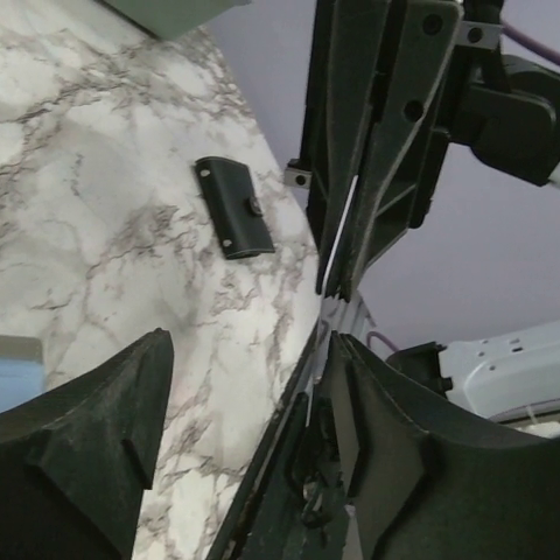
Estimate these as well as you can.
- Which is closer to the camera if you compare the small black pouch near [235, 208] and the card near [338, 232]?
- The card, by the look of it.
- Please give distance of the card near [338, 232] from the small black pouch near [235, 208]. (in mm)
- It's about 294 mm.
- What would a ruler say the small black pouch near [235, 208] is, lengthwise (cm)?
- Probably 10.7 cm.
